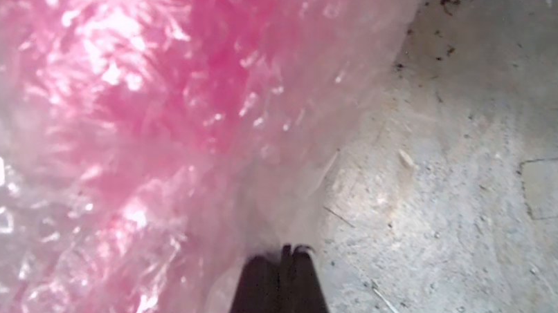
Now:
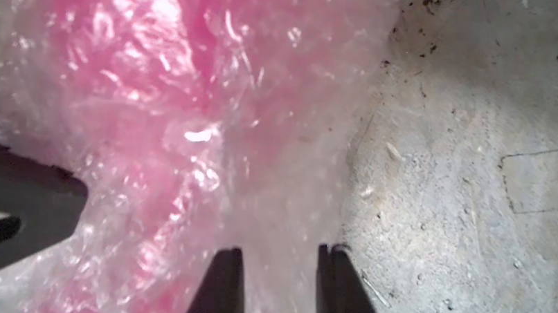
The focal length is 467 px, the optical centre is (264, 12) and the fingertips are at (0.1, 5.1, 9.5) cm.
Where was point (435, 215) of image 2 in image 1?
[450, 223]
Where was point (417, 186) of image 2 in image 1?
[431, 194]
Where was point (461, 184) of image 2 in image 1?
[478, 191]
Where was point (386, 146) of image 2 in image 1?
[399, 153]
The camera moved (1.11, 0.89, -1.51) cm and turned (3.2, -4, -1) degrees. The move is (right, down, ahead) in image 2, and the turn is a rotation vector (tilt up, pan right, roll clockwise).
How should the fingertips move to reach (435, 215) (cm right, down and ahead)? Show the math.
Match in image 1: (450, 223)
Lens distortion: small
Without the rotation = (450, 223) rotated by (-3.2, 4, 1) degrees = (491, 266)
Shift in x = 491 - 435 = 56 px
Pixels from centre = 491 - 264 = 227 px
Depth = (focal length * move right - pixels from centre * move ahead) / shift = (467 * 1.11 - 227 * (-1.51)) / 56 = (518.37 - (-342.77)) / 56 = 861.14 / 56 = 15.4 cm
Right of the camera ~ 5.6 cm
Down from the camera ~ 6.3 cm
From the fingertips = (right, down, depth) - fingertips = (5.6, 6.3, 15.4) - (0.1, 5.1, 9.5) = (5.5, 1.2, 5.9) cm
Is that point where the fingertips would close? no
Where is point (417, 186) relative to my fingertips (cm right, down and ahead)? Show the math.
Match in image 1: (431, 194)
Lens distortion: small
Without the rotation = (431, 194) rotated by (-3.2, 4, 1) degrees = (470, 234)
Shift in x = 470 - 417 = 53 px
Pixels from centre = 470 - 264 = 206 px
Depth = (focal length * move right - pixels from centre * move ahead) / shift = (467 * 1.11 - 206 * (-1.51)) / 53 = (518.37 - (-311.06)) / 53 = 829.43 / 53 = 15.6 cm
Right of the camera ~ 5.1 cm
Down from the camera ~ 5.4 cm
From the fingertips = (right, down, depth) - fingertips = (5.1, 5.4, 15.6) - (0.1, 5.1, 9.5) = (5.0, 0.3, 6.1) cm
Is that point where the fingertips would close? no
